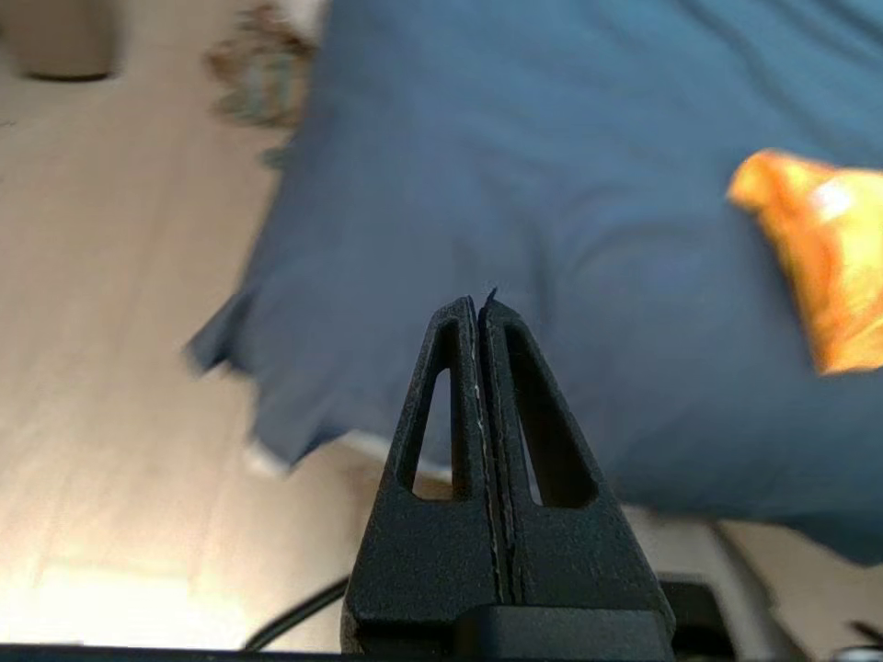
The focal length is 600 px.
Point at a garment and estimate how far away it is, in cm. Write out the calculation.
Pixel: (881, 263)
Edges: (869, 170), (869, 369)
Size in pixels = 369 - 170 = 199 px
True size ≈ 14.8 cm
Distance = focal length · true size / size in pixels = 600 · 14.8 / 199 = 44.6 cm
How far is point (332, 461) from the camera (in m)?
0.918
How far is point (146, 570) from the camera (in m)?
0.837
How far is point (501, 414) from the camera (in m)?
0.097
